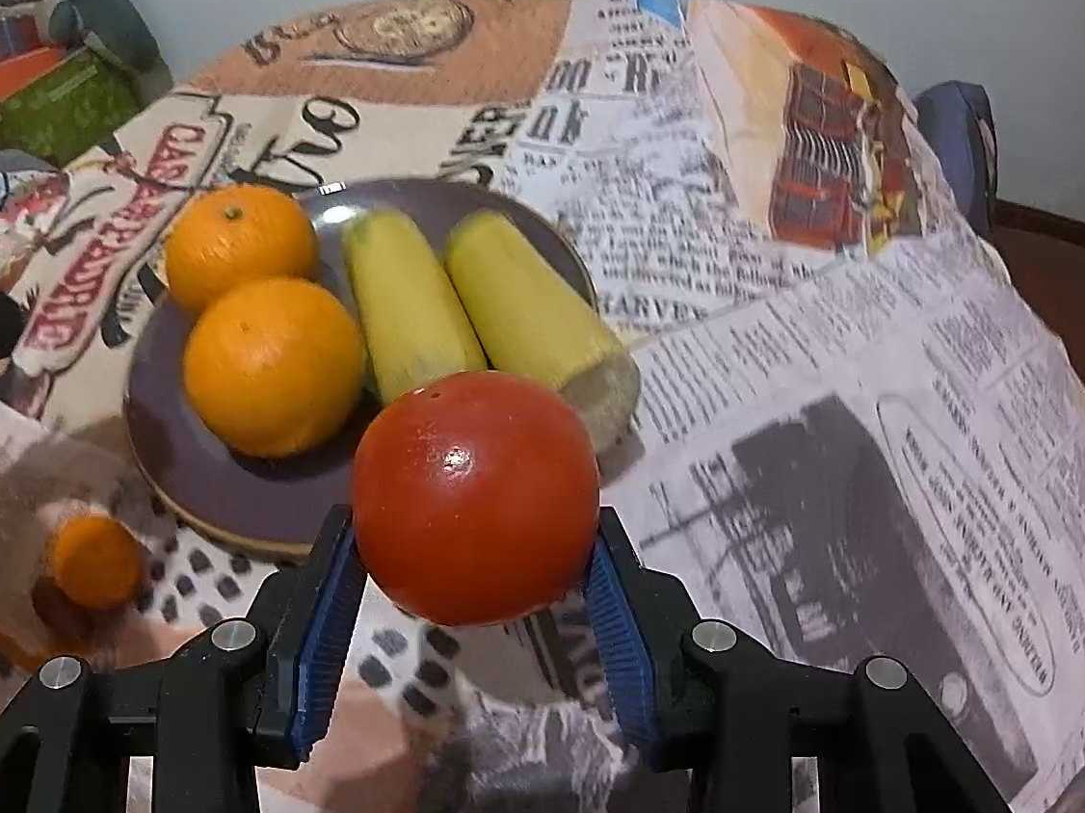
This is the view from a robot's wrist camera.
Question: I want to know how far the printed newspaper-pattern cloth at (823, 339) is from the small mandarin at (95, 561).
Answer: Approximately 28.6 centimeters.

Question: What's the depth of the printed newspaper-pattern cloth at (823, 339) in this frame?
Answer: Approximately 21.4 centimeters.

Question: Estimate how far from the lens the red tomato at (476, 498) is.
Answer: Approximately 9.5 centimeters.

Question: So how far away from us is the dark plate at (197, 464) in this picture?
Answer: Approximately 20.3 centimeters.

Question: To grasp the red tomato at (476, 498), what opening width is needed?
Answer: Approximately 4.4 centimeters.

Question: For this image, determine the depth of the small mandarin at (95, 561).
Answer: Approximately 16.7 centimeters.

